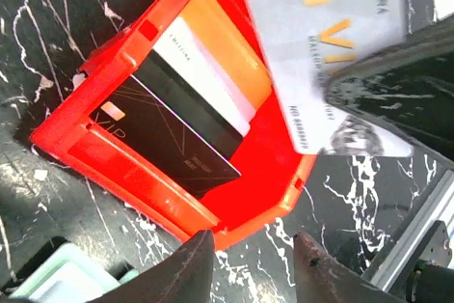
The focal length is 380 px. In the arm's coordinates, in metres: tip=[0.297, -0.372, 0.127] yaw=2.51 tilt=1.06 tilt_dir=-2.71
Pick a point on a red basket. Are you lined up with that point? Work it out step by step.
Red basket: pixel (241, 206)
Spot straight below the gripper: (154, 223)
Offset right in the picture ≈ 0.047 m
Offset up in the picture ≈ 0.010 m
Picture right, in the arm's axes = (cos(yaw), sin(yaw)) = (cos(2.51), sin(2.51)) = (-0.807, 0.590)
Picture up, in the arm's axes = (-sin(yaw), cos(yaw)) = (-0.590, -0.807)
Move = offset right × picture right + offset up × picture up = 0.047 × (-0.807, 0.590) + 0.010 × (-0.590, -0.807) = (-0.044, 0.020) m
New position = tip + move = (0.297, -0.372) + (-0.044, 0.020) = (0.253, -0.352) m
Length of the move = √((-0.044)² + 0.020²) = 0.048 m
Lined up (within 0.02 m)? 0.048 ≥ 0.02, so no
